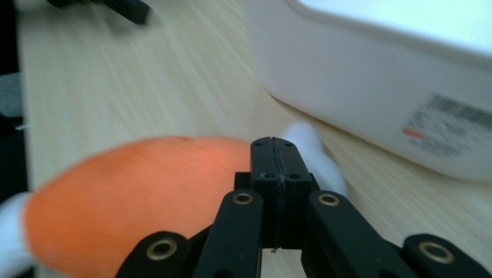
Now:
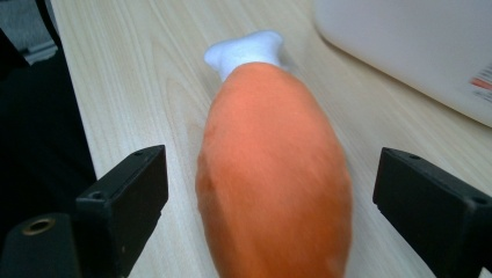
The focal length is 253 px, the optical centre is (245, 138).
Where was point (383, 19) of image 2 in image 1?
[310, 77]
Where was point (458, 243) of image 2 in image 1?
on the gripper
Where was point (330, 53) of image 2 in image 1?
[278, 108]
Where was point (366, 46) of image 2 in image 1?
[305, 101]
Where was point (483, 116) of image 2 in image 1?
[427, 163]
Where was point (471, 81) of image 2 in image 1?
[403, 131]
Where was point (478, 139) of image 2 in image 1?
[432, 186]
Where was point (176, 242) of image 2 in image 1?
out of view
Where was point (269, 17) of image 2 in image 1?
[221, 78]
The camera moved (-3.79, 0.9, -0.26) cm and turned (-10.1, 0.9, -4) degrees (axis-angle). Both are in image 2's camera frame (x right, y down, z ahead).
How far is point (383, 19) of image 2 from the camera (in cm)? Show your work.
Same point in image 1: (310, 77)
Lens distortion: small
With the camera's turn undone = (310, 77) rotated by (10.1, -0.9, 4) degrees = (315, 33)
Parallax in x = 315 - 383 = -68 px
Pixels from centre = 315 - 245 = 70 px
Depth = (focal length · move right - pixels from centre · move ahead) / parallax = (253 · (-3.79) - 70 · (-0.26)) / (-68) = (-958.87 - (-18.2)) / (-68) = -940.67 / (-68) = 13.8 cm
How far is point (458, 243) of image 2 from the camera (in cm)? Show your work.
Same point in image 1: it moves with the camera, so can't triangulate
Estimated depth ≈ 6.2 cm
